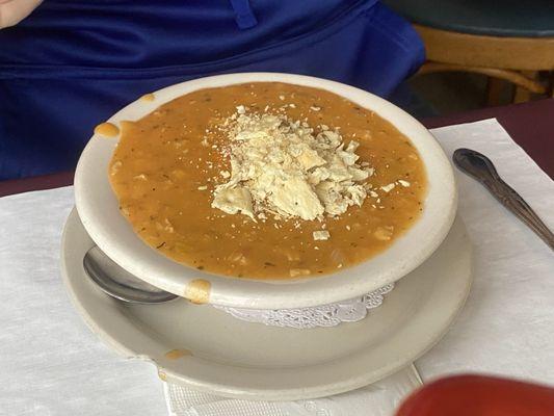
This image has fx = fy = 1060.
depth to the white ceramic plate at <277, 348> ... 0.465 m.
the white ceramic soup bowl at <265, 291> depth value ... 0.432 m.
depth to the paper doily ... 0.466 m.
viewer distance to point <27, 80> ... 0.675 m.
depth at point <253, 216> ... 0.468 m.
